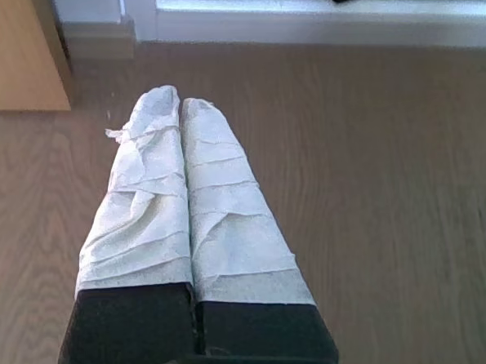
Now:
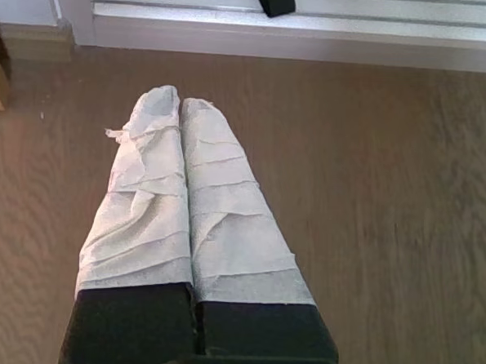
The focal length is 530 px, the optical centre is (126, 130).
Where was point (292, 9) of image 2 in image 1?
out of view
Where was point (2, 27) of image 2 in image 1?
[65, 26]
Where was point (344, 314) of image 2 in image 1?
[435, 302]
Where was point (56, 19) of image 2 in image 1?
[120, 15]
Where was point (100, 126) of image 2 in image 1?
hidden
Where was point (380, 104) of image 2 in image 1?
[452, 86]
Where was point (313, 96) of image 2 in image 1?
[382, 81]
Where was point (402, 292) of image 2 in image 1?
out of view
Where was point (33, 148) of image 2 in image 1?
[103, 147]
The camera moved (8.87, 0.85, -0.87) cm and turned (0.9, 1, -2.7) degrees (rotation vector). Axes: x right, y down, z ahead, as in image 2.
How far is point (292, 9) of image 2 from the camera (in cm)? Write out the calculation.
Match in image 1: out of view, so can't triangulate
Depth ≈ 78.2 cm
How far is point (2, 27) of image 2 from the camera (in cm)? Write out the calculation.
Match in image 1: (65, 26)
Lens distortion: small
With the camera's turn undone = (65, 26) rotated by (-0.9, -1, 2.7) degrees = (61, 31)
Shift in x = 61 - 2 = 59 px
Pixels from centre = 61 - 126 = -65 px
Depth = (focal length × move right - pixels from centre × move ahead) / shift = (530 × 8.87 - (-65) × (-0.87)) / 59 = (4701.1 - 56.55) / 59 = 4644.55 / 59 = 78.7 cm
